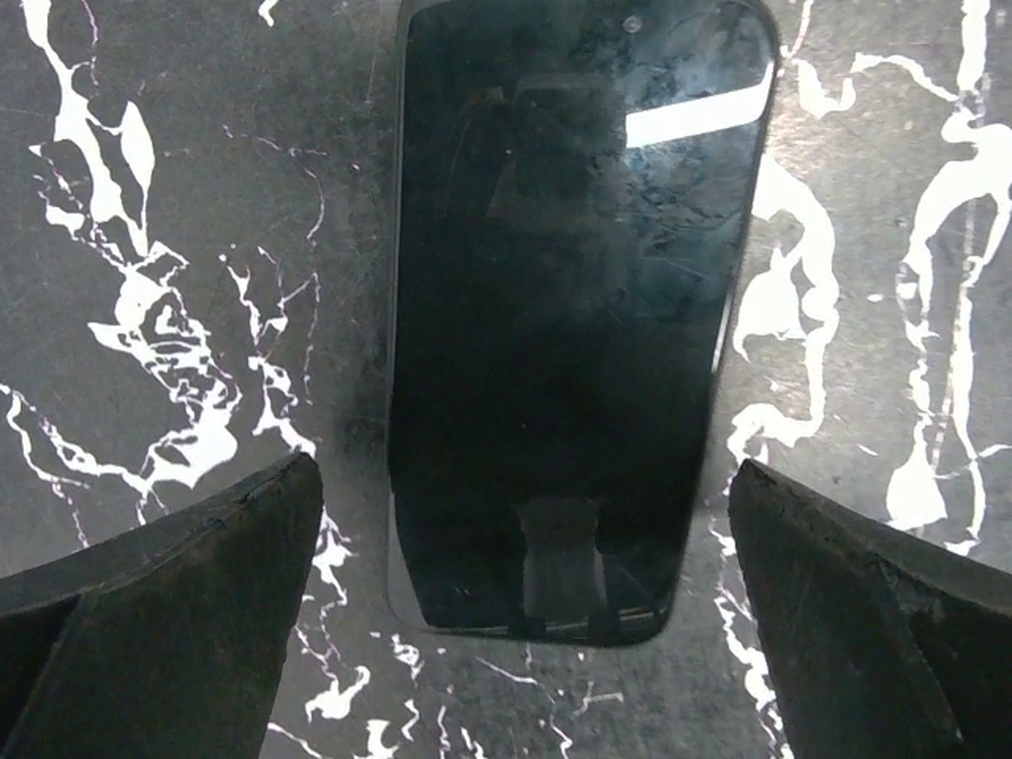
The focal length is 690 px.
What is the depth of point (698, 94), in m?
0.132
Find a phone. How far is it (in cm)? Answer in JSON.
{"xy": [587, 103], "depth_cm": 13.4}
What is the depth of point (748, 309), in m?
0.149
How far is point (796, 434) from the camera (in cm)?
15.9
